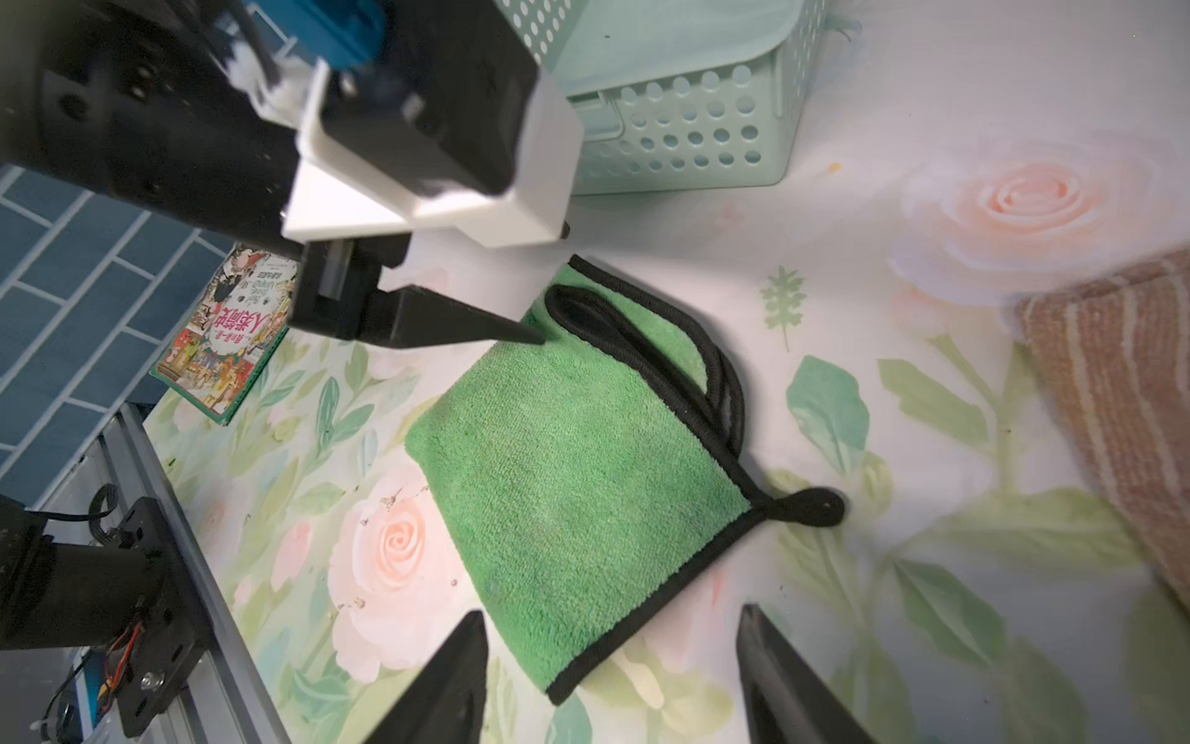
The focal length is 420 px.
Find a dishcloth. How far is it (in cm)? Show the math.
Pixel: (576, 451)
Endpoints: (459, 549), (734, 371)
Span in pixels = √((734 − 459)² + (549 − 371)²) = 328 px
Real span ≈ 15.9 cm
Distance = focal length × real span / span in pixels = 420 × 15.9 / 328 = 20.4 cm
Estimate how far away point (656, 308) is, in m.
0.23
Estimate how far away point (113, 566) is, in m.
0.30
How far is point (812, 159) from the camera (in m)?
0.24
